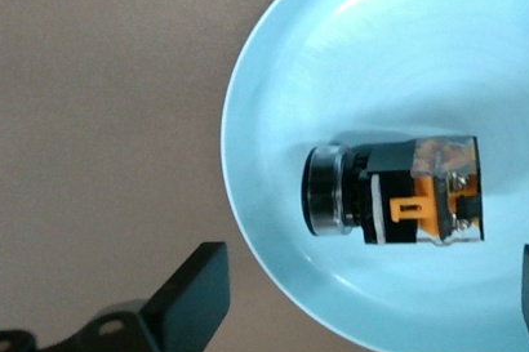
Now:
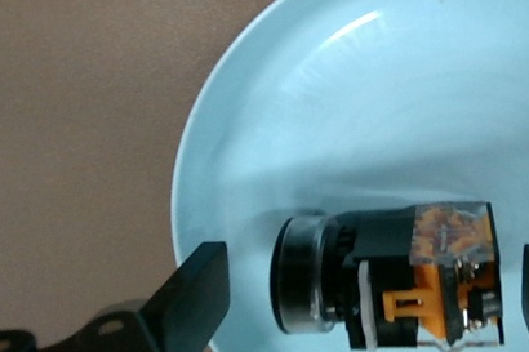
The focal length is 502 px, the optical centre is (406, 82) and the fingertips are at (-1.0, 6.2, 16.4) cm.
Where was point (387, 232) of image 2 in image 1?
[393, 153]
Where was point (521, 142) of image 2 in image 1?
[503, 88]
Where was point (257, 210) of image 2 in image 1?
[288, 143]
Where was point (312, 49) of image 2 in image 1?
[331, 12]
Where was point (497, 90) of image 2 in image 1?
[483, 45]
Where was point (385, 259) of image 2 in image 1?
[391, 173]
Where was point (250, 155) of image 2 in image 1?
[282, 98]
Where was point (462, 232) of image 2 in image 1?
[453, 156]
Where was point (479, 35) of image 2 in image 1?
[469, 0]
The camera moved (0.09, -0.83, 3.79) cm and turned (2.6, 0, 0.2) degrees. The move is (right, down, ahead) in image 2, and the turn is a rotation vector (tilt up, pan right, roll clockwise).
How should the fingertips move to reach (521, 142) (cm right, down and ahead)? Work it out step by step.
Same point in image 1: (503, 88)
Lens distortion: small
With the camera's turn undone = (503, 88) rotated by (-2.6, 0, -0.2) degrees = (503, 110)
Shift in y = 110 - 142 = -32 px
Pixels from centre = 110 - 82 = 28 px
Depth = (focal length * move down - pixels from centre * move ahead) / shift = (502 * (-0.83) - 28 * 3.79) / (-32) = (-416.66 - 106.12) / (-32) = -522.78 / (-32) = 16.3 cm
Right of the camera = (x - centre x) * depth / focal length = (521 - 406) * 16.3 / 502 = 3.7 cm
Down from the camera = (y - centre y) * depth / focal length = (142 - 82) * 16.3 / 502 = 1.9 cm
Offset = (right, down, depth) - fingertips = (3.7, 1.9, 16.3) - (-1.0, 6.2, 16.4) = (4.7, -4.3, -0.1) cm
Is that point where the fingertips would close? no
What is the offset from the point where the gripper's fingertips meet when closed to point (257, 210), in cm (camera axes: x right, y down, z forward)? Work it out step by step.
Same point in image 1: (288, 143)
Lens distortion: small
With the camera's turn undone = (288, 143) rotated by (-2.6, 0, -0.2) degrees = (287, 167)
Shift in y = 167 - 210 = -43 px
Pixels from centre = 167 - 82 = 85 px
Depth = (focal length * move down - pixels from centre * move ahead) / shift = (502 * (-0.83) - 85 * 3.79) / (-43) = (-416.66 - 322.15) / (-43) = -738.81 / (-43) = 17.2 cm
Right of the camera = (x - centre x) * depth / focal length = (257 - 406) * 17.2 / 502 = -5.1 cm
Down from the camera = (y - centre y) * depth / focal length = (210 - 82) * 17.2 / 502 = 4.4 cm
Offset = (right, down, depth) - fingertips = (-5.1, 4.4, 17.2) - (-1.0, 6.2, 16.4) = (-4.1, -1.8, 0.8) cm
Is that point where the fingertips would close? no
